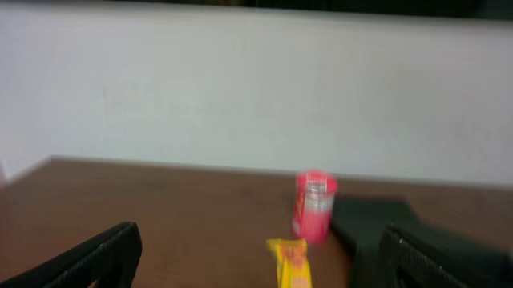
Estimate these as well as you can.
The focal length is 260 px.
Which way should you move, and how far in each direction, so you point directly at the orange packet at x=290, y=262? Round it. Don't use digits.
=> Right: five centimetres, then down: twenty-four centimetres.
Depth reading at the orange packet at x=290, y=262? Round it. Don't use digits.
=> Thirty-seven centimetres.
